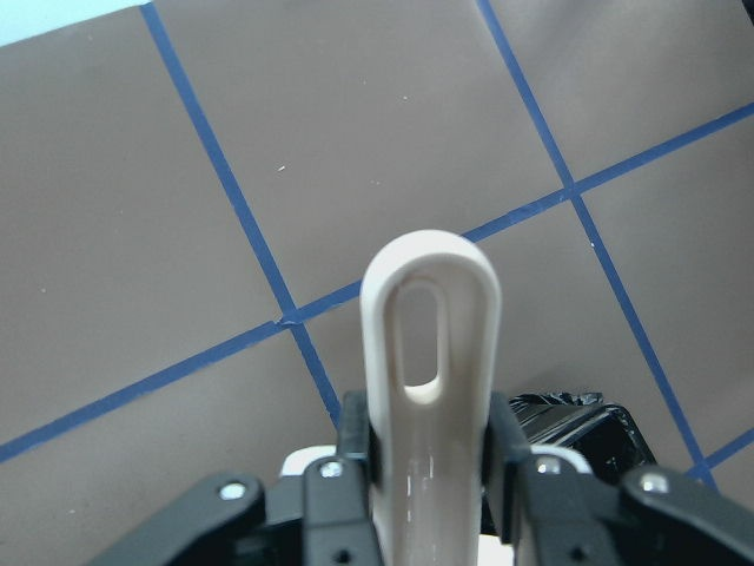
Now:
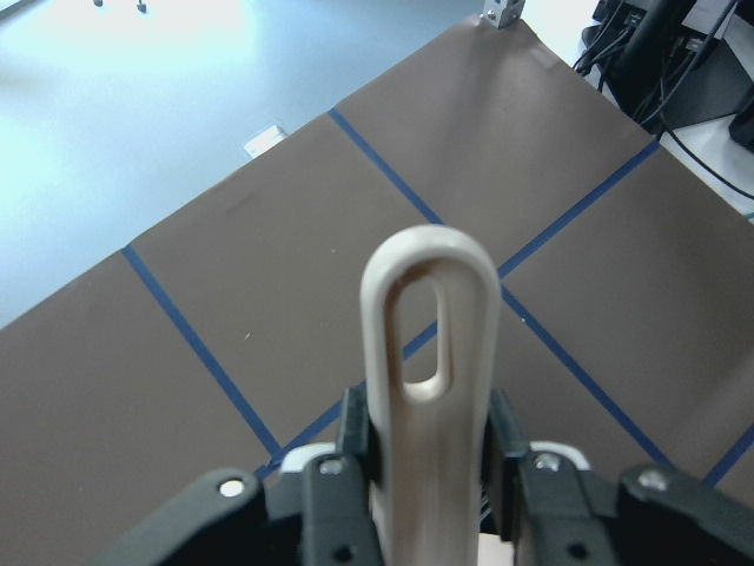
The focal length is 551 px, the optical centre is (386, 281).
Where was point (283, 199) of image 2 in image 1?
[360, 11]
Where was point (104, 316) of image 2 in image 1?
[104, 87]
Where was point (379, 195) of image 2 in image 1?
[476, 46]
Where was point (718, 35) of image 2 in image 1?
out of view
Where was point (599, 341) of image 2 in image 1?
[659, 291]
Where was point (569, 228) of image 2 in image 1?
[668, 158]
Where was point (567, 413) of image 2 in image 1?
[605, 356]
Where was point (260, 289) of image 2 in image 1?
[309, 116]
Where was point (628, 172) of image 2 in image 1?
[745, 117]
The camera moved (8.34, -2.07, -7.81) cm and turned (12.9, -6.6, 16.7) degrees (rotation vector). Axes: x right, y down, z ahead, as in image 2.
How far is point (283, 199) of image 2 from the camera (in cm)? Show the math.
Same point in image 1: (360, 11)
Lens distortion: small
Without the rotation = (360, 11) rotated by (-12.9, 6.6, -16.7) degrees = (369, 159)
Parallax in x = 369 − 283 = 86 px
Pixels from centre = 369 − 386 = -17 px
Depth = (focal length × move right − pixels from centre × move ahead) ÷ parallax = (551 × 8.34 − (-17) × (-7.81)) ÷ 86 = (4595.34 − 132.77) ÷ 86 = 4462.57 ÷ 86 = 51.9 cm
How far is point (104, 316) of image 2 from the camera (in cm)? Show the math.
Same point in image 1: (104, 87)
Lens distortion: small
Without the rotation = (104, 87) rotated by (-12.9, 6.6, -16.7) degrees = (165, 294)
Parallax in x = 165 − 104 = 61 px
Pixels from centre = 165 − 386 = -221 px
Depth = (focal length × move right − pixels from centre × move ahead) ÷ parallax = (551 × 8.34 − (-221) × (-7.81)) ÷ 61 = (4595.34 − 1726.01) ÷ 61 = 2869.33 ÷ 61 = 47.0 cm
